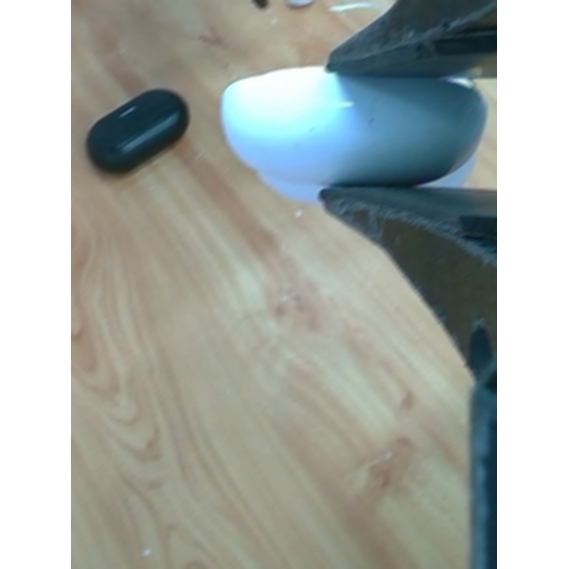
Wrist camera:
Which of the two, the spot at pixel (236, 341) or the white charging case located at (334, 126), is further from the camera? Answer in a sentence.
The farther one is the spot at pixel (236, 341).

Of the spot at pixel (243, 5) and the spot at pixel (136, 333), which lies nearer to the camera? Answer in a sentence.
I'd say the spot at pixel (136, 333).

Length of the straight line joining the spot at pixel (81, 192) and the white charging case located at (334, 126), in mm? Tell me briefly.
328 millimeters

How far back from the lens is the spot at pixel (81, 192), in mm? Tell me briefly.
Approximately 428 millimeters.

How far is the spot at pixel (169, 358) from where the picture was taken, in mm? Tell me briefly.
390 millimeters or so.

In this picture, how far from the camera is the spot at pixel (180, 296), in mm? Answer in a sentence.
The spot at pixel (180, 296) sits about 401 millimeters away.

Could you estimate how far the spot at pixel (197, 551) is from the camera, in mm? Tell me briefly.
About 358 millimeters from the camera.

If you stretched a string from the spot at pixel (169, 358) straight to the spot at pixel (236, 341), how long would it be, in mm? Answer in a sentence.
My estimate is 36 millimeters.

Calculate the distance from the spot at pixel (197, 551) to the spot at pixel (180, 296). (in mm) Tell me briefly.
About 122 millimeters apart.

